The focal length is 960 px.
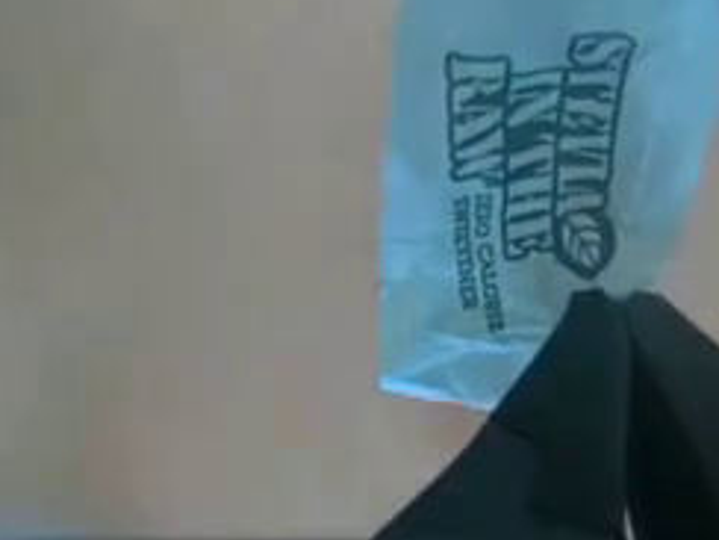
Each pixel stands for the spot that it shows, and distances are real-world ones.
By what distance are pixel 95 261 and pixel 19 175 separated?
2.6cm

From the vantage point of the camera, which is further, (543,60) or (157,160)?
(157,160)

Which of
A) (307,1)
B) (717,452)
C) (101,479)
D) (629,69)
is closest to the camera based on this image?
(717,452)

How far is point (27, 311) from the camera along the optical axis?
0.786ft

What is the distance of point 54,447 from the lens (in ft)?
0.803

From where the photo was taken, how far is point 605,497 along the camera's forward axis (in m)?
0.061

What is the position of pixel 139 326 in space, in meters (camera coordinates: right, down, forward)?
(-0.050, 0.012, 0.235)

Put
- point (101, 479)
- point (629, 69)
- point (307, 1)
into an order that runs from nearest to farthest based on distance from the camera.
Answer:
point (629, 69), point (307, 1), point (101, 479)

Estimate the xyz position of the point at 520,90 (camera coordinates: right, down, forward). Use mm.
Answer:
(19, -21, 111)

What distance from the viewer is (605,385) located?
0.250ft

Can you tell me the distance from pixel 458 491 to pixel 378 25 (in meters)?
0.165

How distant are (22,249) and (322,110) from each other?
0.257ft

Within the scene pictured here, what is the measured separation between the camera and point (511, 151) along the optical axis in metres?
0.112

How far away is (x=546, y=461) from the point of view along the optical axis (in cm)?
6.4

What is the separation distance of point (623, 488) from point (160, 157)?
0.179 m

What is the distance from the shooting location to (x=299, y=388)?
0.758 ft

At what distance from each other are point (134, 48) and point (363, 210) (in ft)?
0.209

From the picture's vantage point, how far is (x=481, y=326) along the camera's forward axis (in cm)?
11.4

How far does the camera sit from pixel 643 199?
0.362 feet

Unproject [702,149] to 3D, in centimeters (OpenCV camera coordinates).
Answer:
(4.2, -1.5, 11.1)

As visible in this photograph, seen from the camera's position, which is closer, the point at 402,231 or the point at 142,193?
the point at 402,231

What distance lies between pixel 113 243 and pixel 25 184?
0.024 meters
